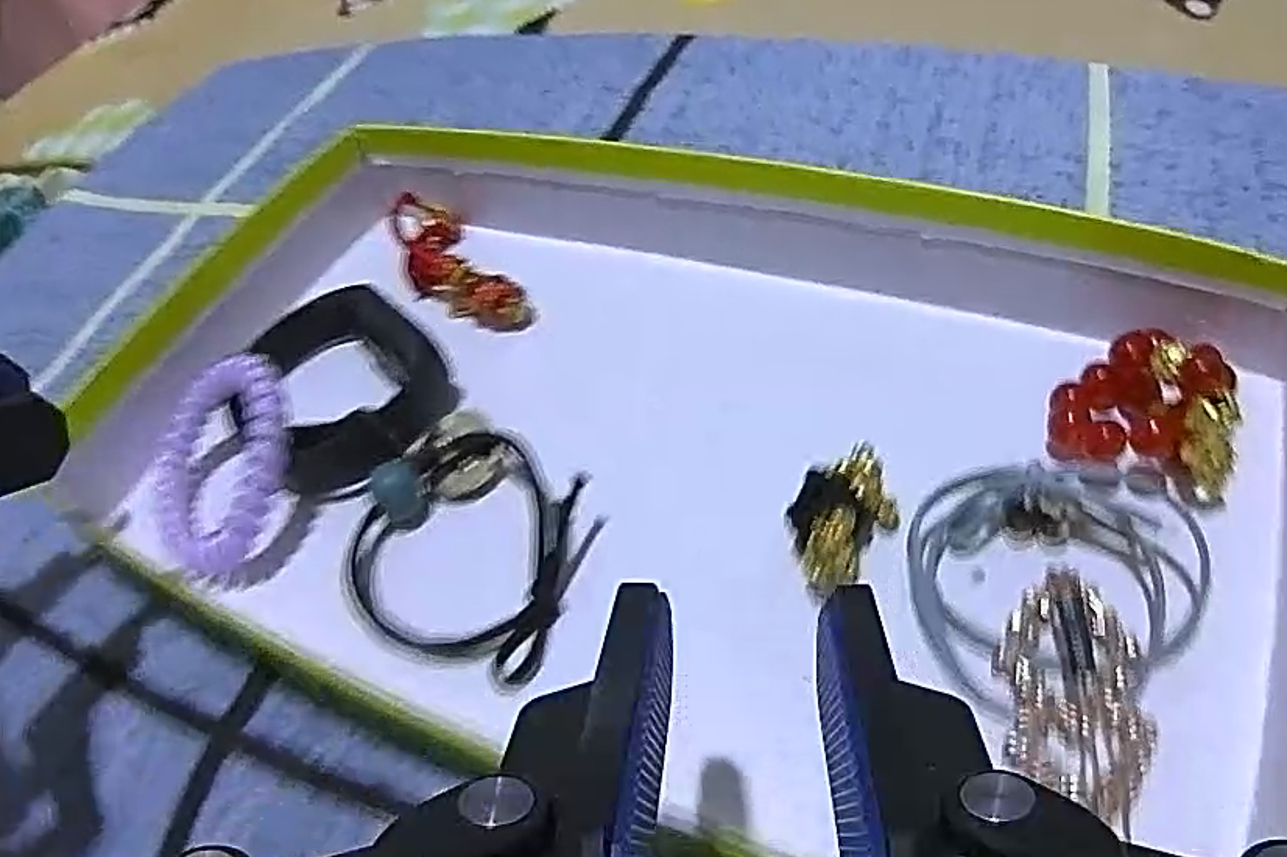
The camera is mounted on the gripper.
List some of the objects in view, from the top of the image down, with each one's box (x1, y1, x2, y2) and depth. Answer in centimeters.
1. black wristband: [249, 285, 458, 499], 20.5 cm
2. red bead bracelet: [1047, 329, 1240, 502], 18.0 cm
3. purple beaded bracelet: [151, 352, 288, 580], 19.3 cm
4. black cord bracelet: [344, 428, 597, 689], 18.0 cm
5. black and gold bracelet: [787, 443, 899, 598], 18.0 cm

